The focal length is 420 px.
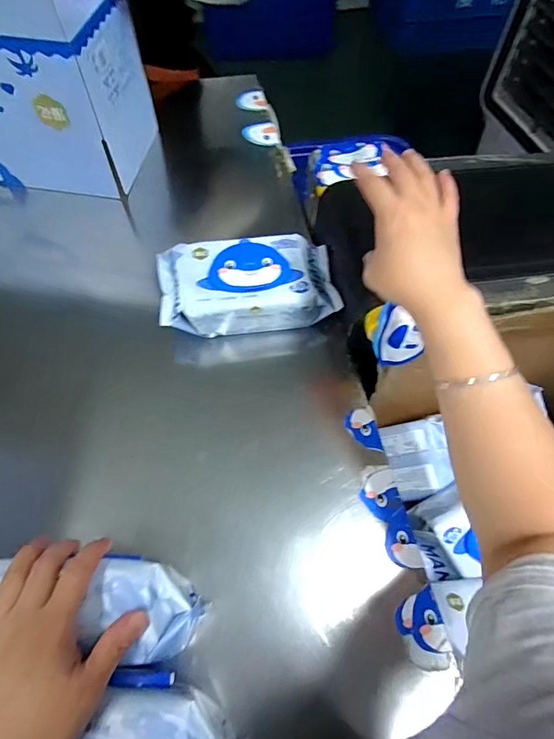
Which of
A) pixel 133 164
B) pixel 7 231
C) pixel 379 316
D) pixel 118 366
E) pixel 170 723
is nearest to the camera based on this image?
pixel 170 723

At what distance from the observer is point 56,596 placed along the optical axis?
300 mm

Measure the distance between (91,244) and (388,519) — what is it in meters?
0.668

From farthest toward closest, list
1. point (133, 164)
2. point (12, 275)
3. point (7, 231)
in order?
point (12, 275) > point (7, 231) > point (133, 164)

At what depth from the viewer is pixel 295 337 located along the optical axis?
0.570 m

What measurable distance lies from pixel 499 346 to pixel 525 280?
0.701ft

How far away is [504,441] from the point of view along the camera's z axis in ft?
1.015

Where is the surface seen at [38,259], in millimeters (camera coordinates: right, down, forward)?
(-460, -212, 818)

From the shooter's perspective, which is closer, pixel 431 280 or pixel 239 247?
pixel 431 280

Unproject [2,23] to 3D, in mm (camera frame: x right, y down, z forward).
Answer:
(-300, -379, 464)

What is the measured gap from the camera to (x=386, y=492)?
1.507 feet

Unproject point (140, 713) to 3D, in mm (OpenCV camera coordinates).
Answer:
(-91, 230, 283)

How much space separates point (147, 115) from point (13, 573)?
685 mm

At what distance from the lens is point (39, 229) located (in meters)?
0.754

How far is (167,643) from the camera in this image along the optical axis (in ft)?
1.024

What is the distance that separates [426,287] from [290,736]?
42.2 cm

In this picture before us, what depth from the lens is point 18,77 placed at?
0.515 m

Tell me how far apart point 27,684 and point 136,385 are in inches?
29.95

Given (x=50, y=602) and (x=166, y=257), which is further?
(x=166, y=257)

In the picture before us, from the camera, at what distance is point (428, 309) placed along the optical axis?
0.330m

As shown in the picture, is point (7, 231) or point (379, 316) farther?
point (7, 231)

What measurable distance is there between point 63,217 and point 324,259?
1.516 ft

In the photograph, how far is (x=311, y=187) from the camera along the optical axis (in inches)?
23.78
